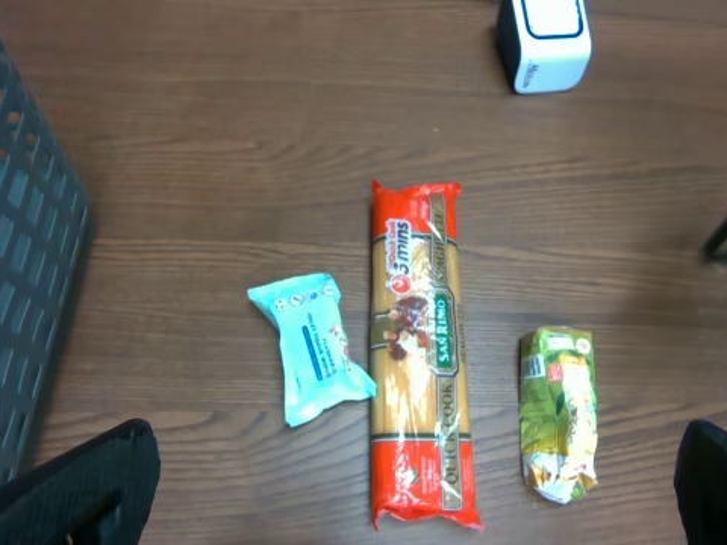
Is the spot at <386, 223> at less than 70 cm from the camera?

Yes.

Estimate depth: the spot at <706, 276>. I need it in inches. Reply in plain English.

From where the picture was taken, the spot at <706, 276> is about 19 in away.

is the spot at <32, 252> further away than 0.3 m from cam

Yes.

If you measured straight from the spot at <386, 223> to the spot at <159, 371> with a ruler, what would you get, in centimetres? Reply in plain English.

A straight line from the spot at <386, 223> to the spot at <159, 371> would be 24 cm long.

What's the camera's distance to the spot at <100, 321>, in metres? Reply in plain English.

The spot at <100, 321> sits 0.45 m from the camera.

